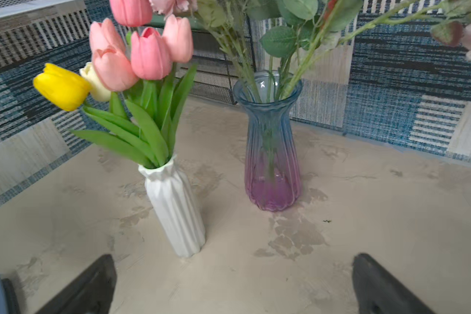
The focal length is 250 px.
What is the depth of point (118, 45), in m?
0.263
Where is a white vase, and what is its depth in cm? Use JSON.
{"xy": [168, 189], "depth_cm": 33.3}
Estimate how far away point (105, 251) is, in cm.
44.6
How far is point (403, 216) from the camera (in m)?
0.424
